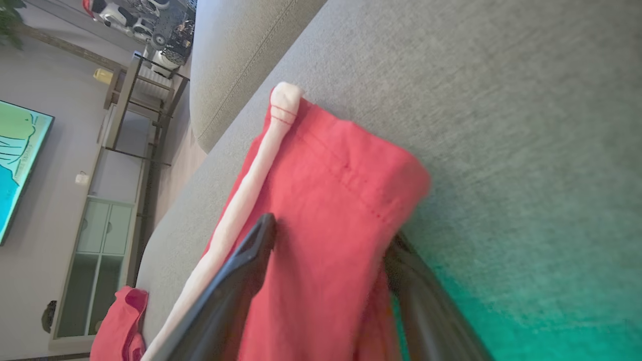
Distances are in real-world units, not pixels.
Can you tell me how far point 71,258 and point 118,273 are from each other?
317 mm

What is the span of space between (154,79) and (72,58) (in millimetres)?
839

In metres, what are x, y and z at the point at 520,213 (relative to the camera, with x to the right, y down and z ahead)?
(0.054, 0.004, 0.065)

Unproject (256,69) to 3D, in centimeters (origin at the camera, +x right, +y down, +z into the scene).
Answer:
(-10.0, -20.2, 37.8)

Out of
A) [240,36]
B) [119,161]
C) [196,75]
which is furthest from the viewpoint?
[119,161]

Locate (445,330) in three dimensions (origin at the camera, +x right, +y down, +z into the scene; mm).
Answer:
(31, 32, 61)

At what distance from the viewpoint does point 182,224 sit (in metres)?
0.273

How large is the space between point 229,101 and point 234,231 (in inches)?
14.29

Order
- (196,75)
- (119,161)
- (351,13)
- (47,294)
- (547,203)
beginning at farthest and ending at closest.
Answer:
(119,161), (47,294), (196,75), (351,13), (547,203)

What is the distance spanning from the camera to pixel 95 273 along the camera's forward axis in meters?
1.714

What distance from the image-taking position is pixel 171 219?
319 millimetres

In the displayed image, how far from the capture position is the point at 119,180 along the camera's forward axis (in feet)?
6.645

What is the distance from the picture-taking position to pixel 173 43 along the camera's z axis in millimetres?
2561

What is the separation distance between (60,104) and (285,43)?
3138 millimetres

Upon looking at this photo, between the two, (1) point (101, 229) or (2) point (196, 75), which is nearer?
(2) point (196, 75)

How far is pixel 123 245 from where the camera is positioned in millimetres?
1828

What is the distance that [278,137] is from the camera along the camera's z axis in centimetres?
12.5

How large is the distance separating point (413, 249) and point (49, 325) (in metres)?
2.317

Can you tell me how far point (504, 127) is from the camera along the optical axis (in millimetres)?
70

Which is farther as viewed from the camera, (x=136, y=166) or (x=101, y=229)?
(x=136, y=166)

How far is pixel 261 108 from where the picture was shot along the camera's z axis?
19.3cm

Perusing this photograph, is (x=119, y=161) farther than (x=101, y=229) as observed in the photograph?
Yes

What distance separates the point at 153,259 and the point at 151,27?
11.324ft
